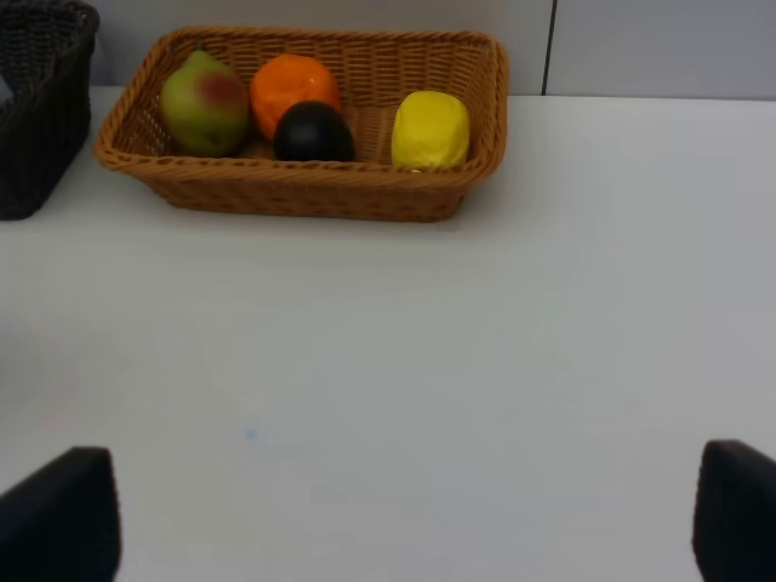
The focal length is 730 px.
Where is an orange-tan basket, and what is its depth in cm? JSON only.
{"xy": [304, 195], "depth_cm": 52.4}
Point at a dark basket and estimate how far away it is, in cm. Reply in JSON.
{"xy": [43, 109], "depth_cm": 54.0}
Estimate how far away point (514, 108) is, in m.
0.651
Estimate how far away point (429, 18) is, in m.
0.620
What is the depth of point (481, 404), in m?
0.440
